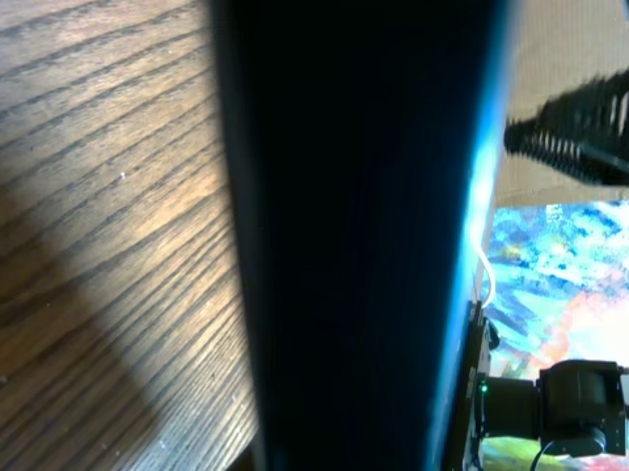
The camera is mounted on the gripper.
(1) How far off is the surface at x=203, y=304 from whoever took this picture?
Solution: Its depth is about 16.1 cm.
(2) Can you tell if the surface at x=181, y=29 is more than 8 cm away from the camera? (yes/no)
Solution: yes
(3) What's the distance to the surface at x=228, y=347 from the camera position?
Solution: Looks like 17.1 cm.
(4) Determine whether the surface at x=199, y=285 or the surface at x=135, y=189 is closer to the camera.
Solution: The surface at x=135, y=189 sits closer.
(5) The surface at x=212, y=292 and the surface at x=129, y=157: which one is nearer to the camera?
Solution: It looks like the surface at x=129, y=157 is nearer.
